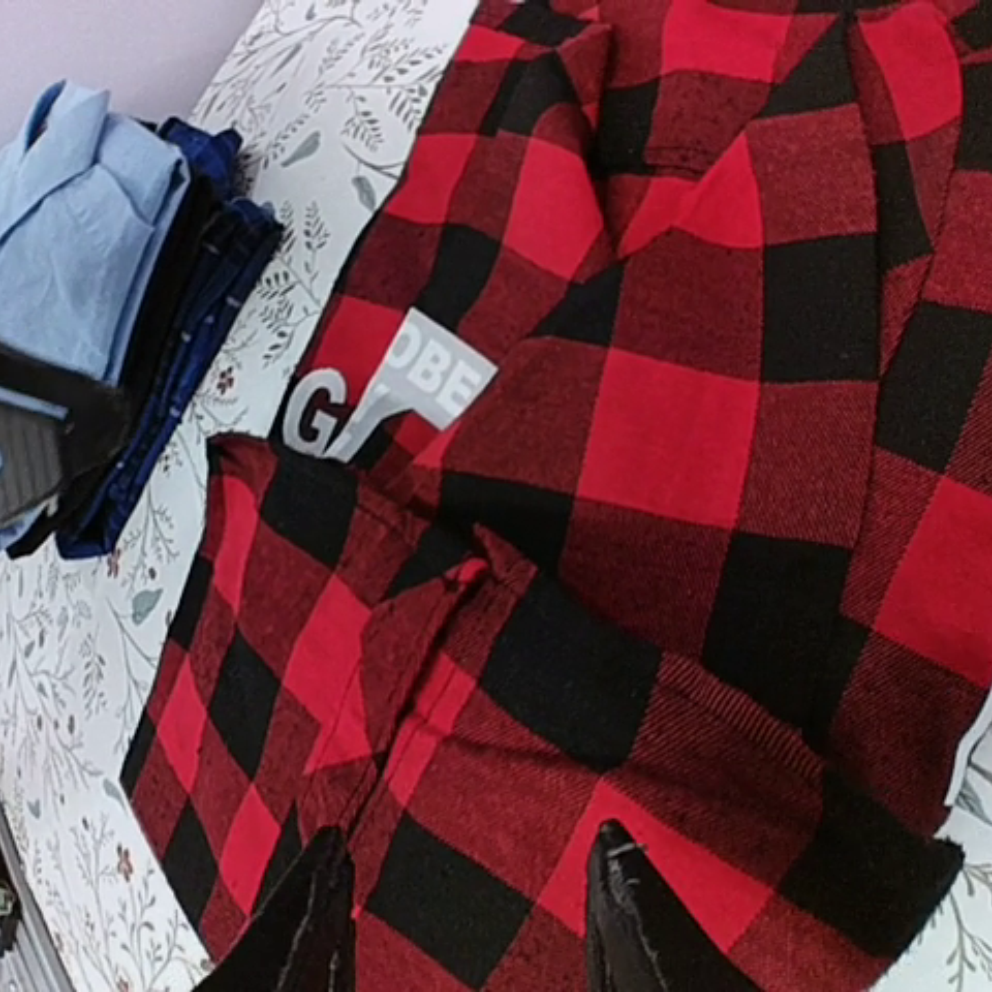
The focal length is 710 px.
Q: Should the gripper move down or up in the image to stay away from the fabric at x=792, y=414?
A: Down
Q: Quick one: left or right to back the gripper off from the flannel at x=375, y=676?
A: Right
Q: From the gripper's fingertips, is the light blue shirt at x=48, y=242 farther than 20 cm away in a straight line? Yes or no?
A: Yes
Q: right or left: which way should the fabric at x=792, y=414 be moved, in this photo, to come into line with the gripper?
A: Left
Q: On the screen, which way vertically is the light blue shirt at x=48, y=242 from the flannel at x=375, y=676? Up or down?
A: Up
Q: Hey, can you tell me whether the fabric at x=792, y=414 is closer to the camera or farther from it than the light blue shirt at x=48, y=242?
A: Closer
